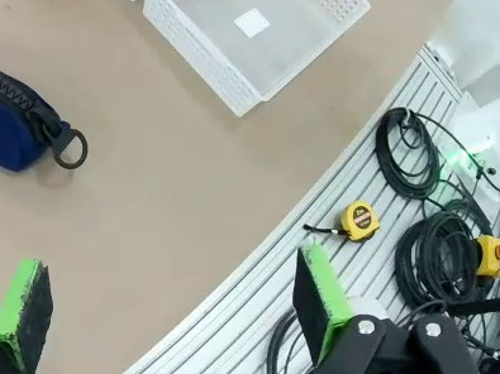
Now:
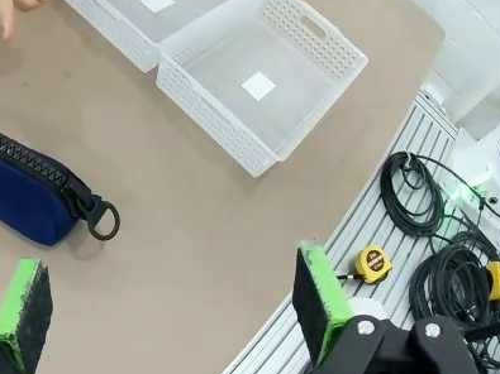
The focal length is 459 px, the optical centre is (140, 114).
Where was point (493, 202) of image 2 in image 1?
[490, 173]
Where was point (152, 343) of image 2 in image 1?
[114, 280]
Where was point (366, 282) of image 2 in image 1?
[351, 239]
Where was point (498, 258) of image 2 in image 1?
[490, 232]
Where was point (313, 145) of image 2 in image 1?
[304, 89]
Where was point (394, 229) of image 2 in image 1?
[386, 187]
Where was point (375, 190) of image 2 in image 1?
[369, 144]
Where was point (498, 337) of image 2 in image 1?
[481, 316]
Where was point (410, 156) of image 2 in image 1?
[410, 113]
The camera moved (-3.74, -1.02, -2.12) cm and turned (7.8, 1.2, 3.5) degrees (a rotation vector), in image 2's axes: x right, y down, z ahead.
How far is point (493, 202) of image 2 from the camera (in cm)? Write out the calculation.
Same point in image 1: (490, 173)
Lens distortion: too large to triangulate
Depth ≈ 78.8 cm
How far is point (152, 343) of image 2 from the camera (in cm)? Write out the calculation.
Same point in image 1: (114, 280)
Lens distortion: too large to triangulate
Depth ≈ 44.8 cm
